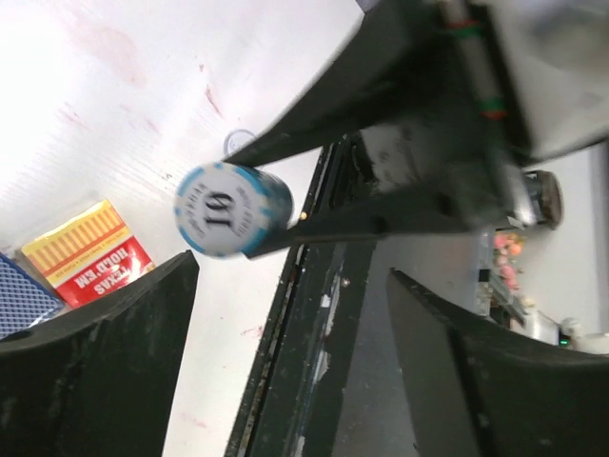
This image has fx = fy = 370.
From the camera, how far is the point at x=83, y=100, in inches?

Roughly 11.6 in.

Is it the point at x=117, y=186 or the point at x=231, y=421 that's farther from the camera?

The farther one is the point at x=231, y=421.

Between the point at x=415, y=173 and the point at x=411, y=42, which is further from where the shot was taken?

It's the point at x=415, y=173.

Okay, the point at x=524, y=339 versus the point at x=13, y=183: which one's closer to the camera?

The point at x=524, y=339.

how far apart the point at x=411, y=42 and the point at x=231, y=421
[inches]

About 14.2 in, straight-line.

